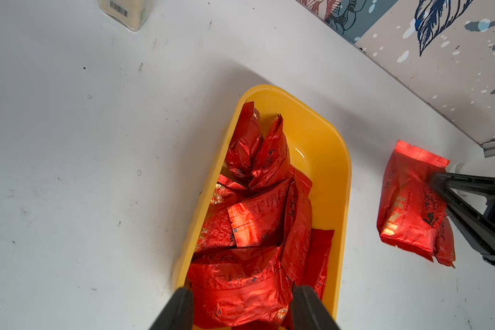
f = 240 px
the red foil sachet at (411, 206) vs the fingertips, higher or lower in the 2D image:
Higher.
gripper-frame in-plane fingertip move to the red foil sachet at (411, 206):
Right by 15.4 cm / down by 5.1 cm.
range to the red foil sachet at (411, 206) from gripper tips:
20.1 cm.
